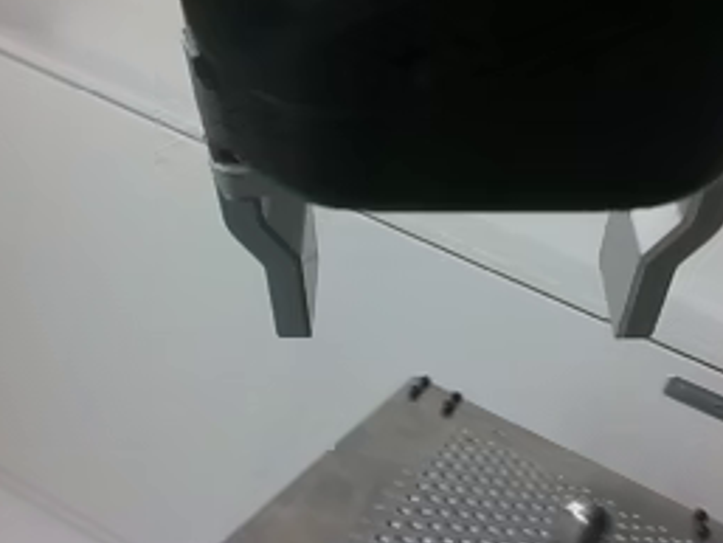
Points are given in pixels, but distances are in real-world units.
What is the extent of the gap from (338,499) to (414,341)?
2.354 ft

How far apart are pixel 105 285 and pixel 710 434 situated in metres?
0.920

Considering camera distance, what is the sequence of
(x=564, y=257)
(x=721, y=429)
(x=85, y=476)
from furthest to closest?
(x=85, y=476) → (x=564, y=257) → (x=721, y=429)

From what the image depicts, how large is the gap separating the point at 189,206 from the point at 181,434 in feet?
1.183

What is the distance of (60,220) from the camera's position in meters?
1.390

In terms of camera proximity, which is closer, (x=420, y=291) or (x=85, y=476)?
(x=420, y=291)

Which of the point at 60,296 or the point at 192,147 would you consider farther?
the point at 60,296

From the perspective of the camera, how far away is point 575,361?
113.7 centimetres

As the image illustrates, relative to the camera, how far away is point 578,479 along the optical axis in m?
0.644

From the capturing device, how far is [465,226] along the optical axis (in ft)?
4.041

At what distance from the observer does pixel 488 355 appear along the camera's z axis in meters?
1.173

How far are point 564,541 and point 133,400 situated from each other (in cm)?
124.5

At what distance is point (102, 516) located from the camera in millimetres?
1434

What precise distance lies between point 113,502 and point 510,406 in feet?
2.254

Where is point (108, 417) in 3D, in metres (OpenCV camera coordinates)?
(-0.408, 0.236, 1.404)

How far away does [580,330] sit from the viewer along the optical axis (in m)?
1.128

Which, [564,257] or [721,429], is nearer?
[721,429]

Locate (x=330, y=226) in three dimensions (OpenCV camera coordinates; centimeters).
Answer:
(-4.4, -6.4, 122.1)

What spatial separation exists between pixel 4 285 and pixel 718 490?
1142 millimetres

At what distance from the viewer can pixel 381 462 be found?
55.4 cm

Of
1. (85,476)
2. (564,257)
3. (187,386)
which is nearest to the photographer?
(564,257)

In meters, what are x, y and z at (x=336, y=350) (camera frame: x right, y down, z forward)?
(-0.037, 0.115, 1.246)

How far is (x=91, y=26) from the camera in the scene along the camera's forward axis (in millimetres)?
1634
